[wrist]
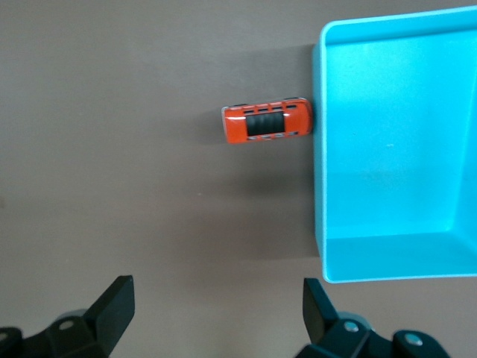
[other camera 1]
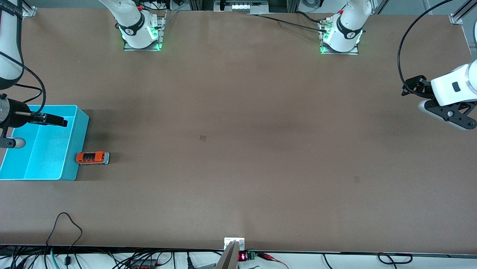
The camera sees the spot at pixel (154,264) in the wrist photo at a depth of 20 inches.
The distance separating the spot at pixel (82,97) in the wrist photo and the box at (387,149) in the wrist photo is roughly 18 inches.
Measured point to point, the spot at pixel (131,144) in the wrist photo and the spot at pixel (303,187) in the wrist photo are 11 inches apart.
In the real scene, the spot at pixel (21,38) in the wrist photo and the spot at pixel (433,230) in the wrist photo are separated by 27 inches, point to point.
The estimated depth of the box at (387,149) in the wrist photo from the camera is 17 inches.
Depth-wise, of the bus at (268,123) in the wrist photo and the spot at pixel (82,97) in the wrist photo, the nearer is the bus at (268,123) in the wrist photo.
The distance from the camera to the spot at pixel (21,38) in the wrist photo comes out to 16 inches.
